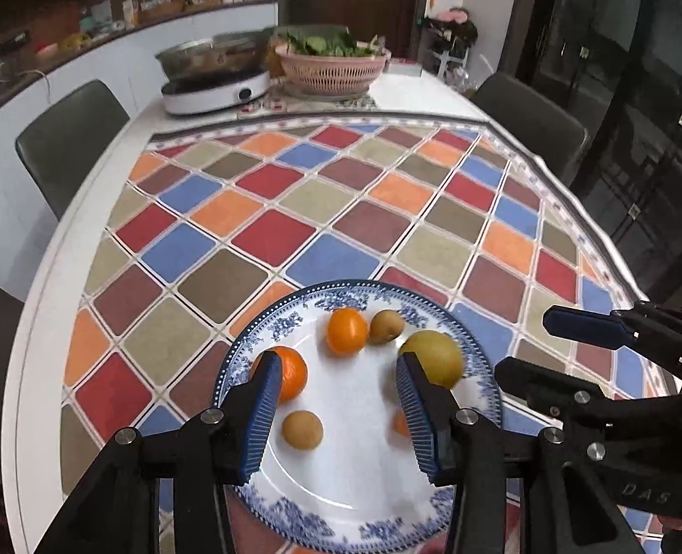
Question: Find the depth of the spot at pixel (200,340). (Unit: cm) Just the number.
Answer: 23.5

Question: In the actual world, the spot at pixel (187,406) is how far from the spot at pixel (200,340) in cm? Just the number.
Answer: 5.8

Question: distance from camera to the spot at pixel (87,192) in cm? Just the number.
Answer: 35.9

